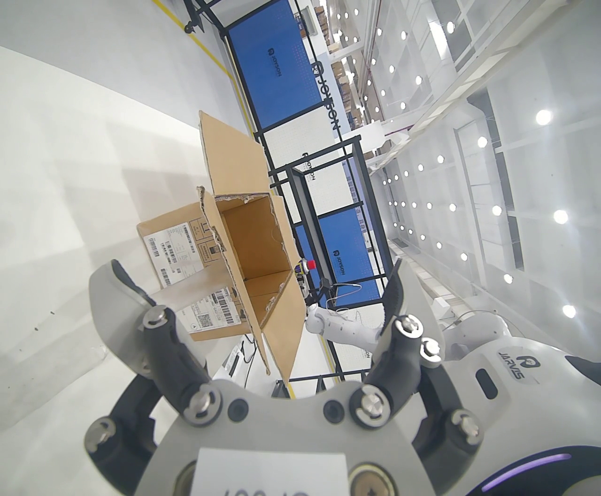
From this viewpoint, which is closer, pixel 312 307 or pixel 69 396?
pixel 69 396

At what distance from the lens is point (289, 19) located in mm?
2809

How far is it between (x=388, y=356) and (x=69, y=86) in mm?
530

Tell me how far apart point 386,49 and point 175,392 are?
6375 millimetres

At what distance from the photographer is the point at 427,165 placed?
5086 millimetres

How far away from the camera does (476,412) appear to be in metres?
0.356

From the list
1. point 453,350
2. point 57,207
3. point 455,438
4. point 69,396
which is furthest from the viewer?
point 453,350

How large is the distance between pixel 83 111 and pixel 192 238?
10.62 inches

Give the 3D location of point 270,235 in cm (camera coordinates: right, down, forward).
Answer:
(-4.7, -4.7, 64.3)

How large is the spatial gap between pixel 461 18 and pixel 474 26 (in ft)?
0.921

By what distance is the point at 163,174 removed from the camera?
472 millimetres

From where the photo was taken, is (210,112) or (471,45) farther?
(471,45)

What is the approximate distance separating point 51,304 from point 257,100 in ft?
11.960

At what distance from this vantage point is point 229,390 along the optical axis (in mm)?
64

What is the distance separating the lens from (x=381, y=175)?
6.039 meters

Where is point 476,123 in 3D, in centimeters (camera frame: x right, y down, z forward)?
(333.5, -226.2, 373.1)

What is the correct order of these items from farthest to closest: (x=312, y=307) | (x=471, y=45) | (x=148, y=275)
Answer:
(x=471, y=45), (x=312, y=307), (x=148, y=275)

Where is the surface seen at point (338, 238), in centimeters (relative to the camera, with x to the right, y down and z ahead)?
(76.2, -19.6, 333.4)

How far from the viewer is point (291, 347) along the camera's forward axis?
469 mm

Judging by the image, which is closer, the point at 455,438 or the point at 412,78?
the point at 455,438

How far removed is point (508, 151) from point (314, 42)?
3.443 metres

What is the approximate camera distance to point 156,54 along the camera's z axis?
1579 millimetres

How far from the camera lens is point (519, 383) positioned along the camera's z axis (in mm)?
331
